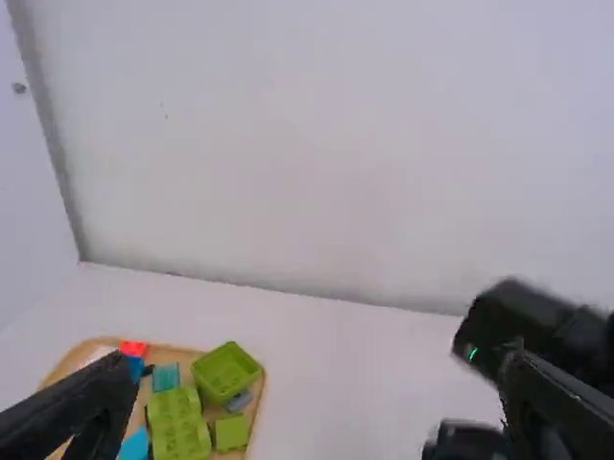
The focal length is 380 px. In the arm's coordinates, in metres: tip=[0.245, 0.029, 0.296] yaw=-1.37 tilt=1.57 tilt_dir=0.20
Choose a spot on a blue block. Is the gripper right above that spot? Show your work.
Blue block: at (240, 402)
Where the gripper would land: below the image
Offset right in the image ~ -0.068 m
Offset up in the image ~ 0.241 m
Image right, in the arm's axes = (cos(yaw), sin(yaw)) = (cos(-1.37), sin(-1.37)) = (0.199, -0.980)
Image up, in the arm's axes = (-sin(yaw), cos(yaw)) = (0.980, 0.199)
Move = offset right * image right + offset up * image up = -0.068 * (0.199, -0.980) + 0.241 * (0.980, 0.199) = (0.223, 0.115) m
Target = tip + move = (0.245, 0.029) + (0.223, 0.115) = (0.468, 0.144) m
Length of the move = sqrt(0.223**2 + 0.115**2) = 0.251 m
Lined up (within 0.02 m)? 0.251 >= 0.02, so no
